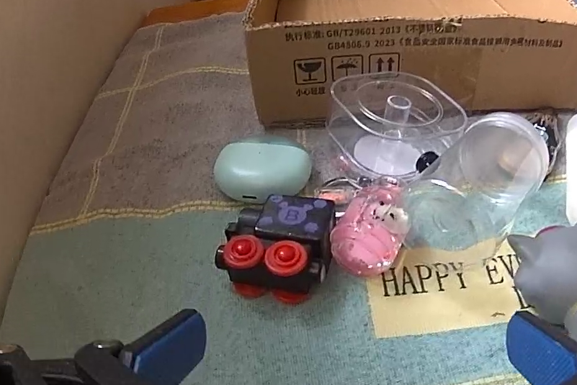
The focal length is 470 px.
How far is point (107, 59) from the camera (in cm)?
40.4
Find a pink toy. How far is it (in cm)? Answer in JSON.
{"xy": [368, 236], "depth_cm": 22.4}
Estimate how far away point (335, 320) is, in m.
0.219
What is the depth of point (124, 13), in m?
0.442
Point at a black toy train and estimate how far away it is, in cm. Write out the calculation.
Position in the image: (279, 248)
Edge pixels: (223, 244), (331, 253)
Span in pixels = sqrt((331 - 223)^2 + (253 - 244)^2) = 108 px
Real span ≈ 5.3 cm
Depth = focal length * real span / span in pixels = 470 * 5.3 / 108 = 23.1 cm
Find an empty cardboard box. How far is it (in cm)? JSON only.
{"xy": [424, 36], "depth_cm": 28.3}
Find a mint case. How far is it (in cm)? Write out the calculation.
Position in the image: (262, 167)
Edge pixels: (213, 180), (310, 156)
Span in pixels = sqrt((310 - 213)^2 + (180 - 156)^2) = 100 px
Real span ≈ 6.0 cm
Depth = focal length * real span / span in pixels = 470 * 6.0 / 100 = 28.2 cm
